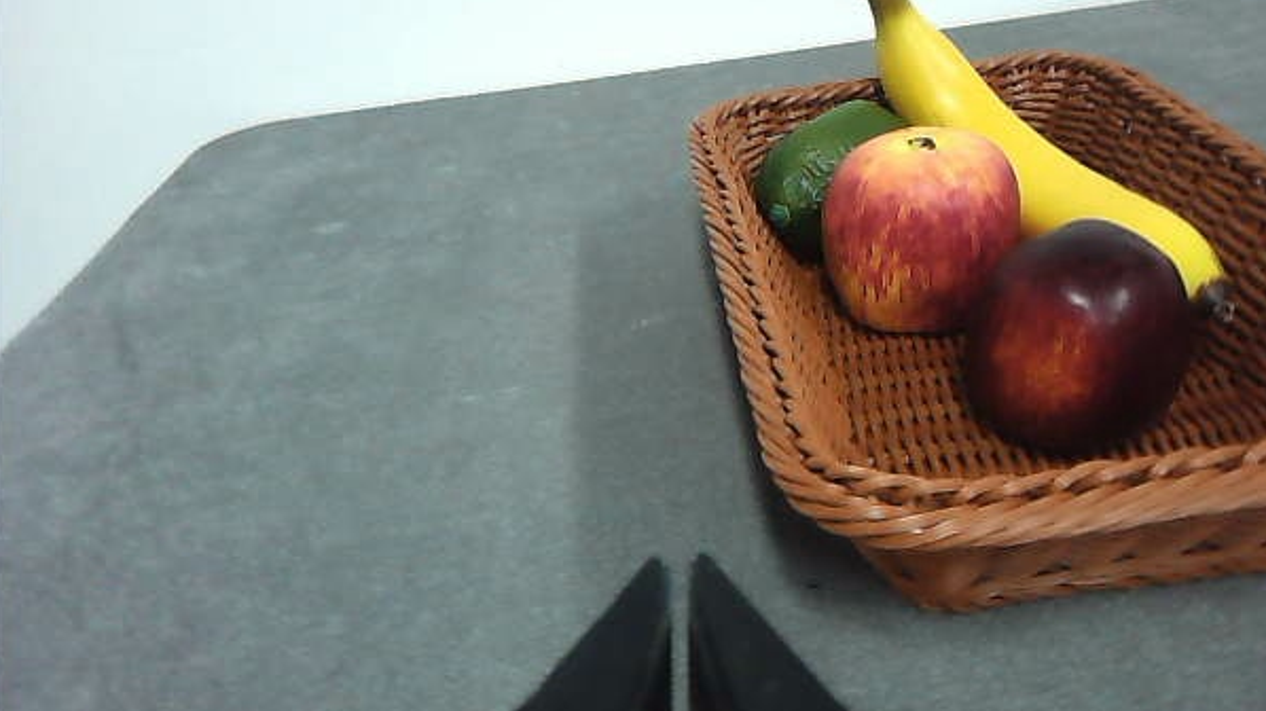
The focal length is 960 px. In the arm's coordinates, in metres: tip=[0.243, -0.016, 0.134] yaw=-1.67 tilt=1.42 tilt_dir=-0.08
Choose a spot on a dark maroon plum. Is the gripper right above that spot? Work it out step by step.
Dark maroon plum: at (1076, 335)
Where the gripper would land: below the picture
Error right in the picture ≈ 0.102 m
Error up in the picture ≈ 0.139 m
Picture right, in the arm's axes = (cos(yaw), sin(yaw)) = (cos(-1.67), sin(-1.67)) = (-0.099, -0.995)
Picture up, in the arm's axes = (-sin(yaw), cos(yaw)) = (0.995, -0.099)
Move = error right × picture right + error up × picture up = 0.102 × (-0.099, -0.995) + 0.139 × (0.995, -0.099) = (0.128, -0.115) m
Goal = tip + move = (0.243, -0.016) + (0.128, -0.115) = (0.371, -0.131) m
Distance to move = √(0.128² + (-0.115)²) = 0.172 m
Lined up (within 0.02 m)? 0.172 ≥ 0.02, so no
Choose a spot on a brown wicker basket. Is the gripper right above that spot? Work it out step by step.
Brown wicker basket: at (1004, 502)
Where the gripper would land: below the picture
Error right in the picture ≈ 0.064 m
Error up in the picture ≈ 0.074 m
Picture right, in the arm's axes = (cos(yaw), sin(yaw)) = (cos(-1.67), sin(-1.67)) = (-0.099, -0.995)
Picture up, in the arm's axes = (-sin(yaw), cos(yaw)) = (0.995, -0.099)
Move = error right × picture right + error up × picture up = 0.064 × (-0.099, -0.995) + 0.074 × (0.995, -0.099) = (0.067, -0.071) m
Goal = tip + move = (0.243, -0.016) + (0.067, -0.071) = (0.310, -0.087) m
Distance to move = √(0.067² + (-0.071)²) = 0.098 m
Lined up (within 0.02 m)? 0.098 ≥ 0.02, so no
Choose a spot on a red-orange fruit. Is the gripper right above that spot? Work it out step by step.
Red-orange fruit: at (919, 225)
Where the gripper would land: below the picture
Error right in the picture ≈ 0.074 m
Error up in the picture ≈ 0.206 m
Picture right, in the arm's axes = (cos(yaw), sin(yaw)) = (cos(-1.67), sin(-1.67)) = (-0.099, -0.995)
Picture up, in the arm's axes = (-sin(yaw), cos(yaw)) = (0.995, -0.099)
Move = error right × picture right + error up × picture up = 0.074 × (-0.099, -0.995) + 0.206 × (0.995, -0.099) = (0.198, -0.094) m
Goal = tip + move = (0.243, -0.016) + (0.198, -0.094) = (0.441, -0.110) m
Distance to move = √(0.198² + (-0.094)²) = 0.219 m
Lined up (within 0.02 m)? 0.219 ≥ 0.02, so no
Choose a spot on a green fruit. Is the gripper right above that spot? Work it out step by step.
Green fruit: at (814, 166)
Where the gripper would land: below the picture
Error right in the picture ≈ 0.048 m
Error up in the picture ≈ 0.279 m
Picture right, in the arm's axes = (cos(yaw), sin(yaw)) = (cos(-1.67), sin(-1.67)) = (-0.099, -0.995)
Picture up, in the arm's axes = (-sin(yaw), cos(yaw)) = (0.995, -0.099)
Move = error right × picture right + error up × picture up = 0.048 × (-0.099, -0.995) + 0.279 × (0.995, -0.099) = (0.273, -0.075) m
Goal = tip + move = (0.243, -0.016) + (0.273, -0.075) = (0.516, -0.091) m
Distance to move = √(0.273² + (-0.075)²) = 0.283 m
Lined up (within 0.02 m)? 0.283 ≥ 0.02, so no
